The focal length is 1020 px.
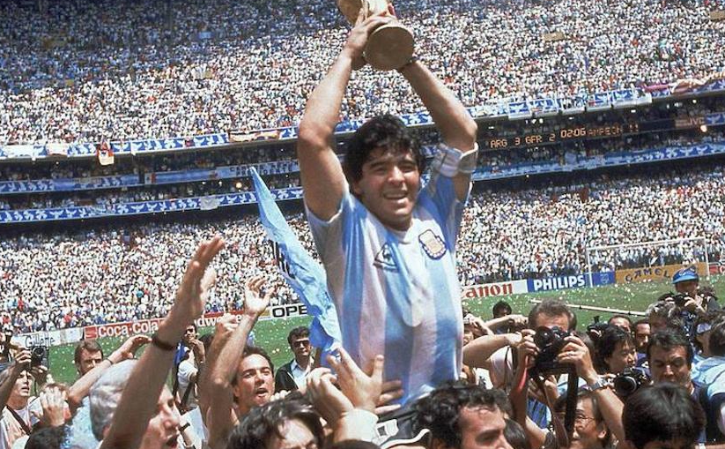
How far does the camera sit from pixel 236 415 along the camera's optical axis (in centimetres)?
520

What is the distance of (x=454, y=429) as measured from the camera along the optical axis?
3171 millimetres

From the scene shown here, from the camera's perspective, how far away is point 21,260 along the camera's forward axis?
1851 inches

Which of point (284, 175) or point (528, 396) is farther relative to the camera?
point (284, 175)

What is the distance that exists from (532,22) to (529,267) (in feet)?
63.0

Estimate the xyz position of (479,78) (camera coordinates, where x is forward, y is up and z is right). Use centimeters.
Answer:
(5088, 729, 588)

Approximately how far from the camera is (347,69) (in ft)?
11.8

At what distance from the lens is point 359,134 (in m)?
3.65

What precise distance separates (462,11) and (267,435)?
5336cm

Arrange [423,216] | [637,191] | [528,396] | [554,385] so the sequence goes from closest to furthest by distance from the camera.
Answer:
[423,216] → [554,385] → [528,396] → [637,191]

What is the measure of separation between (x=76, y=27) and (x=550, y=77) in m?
26.0

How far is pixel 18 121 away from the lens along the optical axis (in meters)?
50.5

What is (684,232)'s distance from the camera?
135 ft

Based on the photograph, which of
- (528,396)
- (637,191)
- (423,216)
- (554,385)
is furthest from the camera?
(637,191)

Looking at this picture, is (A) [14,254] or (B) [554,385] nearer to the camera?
(B) [554,385]

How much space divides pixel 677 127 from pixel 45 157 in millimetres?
31152

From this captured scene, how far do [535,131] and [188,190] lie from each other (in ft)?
59.2

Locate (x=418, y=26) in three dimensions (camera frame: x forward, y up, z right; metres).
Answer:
(54.18, 10.58, 3.01)

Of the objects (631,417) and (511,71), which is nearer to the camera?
(631,417)

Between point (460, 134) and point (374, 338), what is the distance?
0.85m

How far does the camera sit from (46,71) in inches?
2104

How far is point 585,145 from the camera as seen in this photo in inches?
2004

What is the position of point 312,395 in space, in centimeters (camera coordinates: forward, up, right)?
(313, -52, -15)
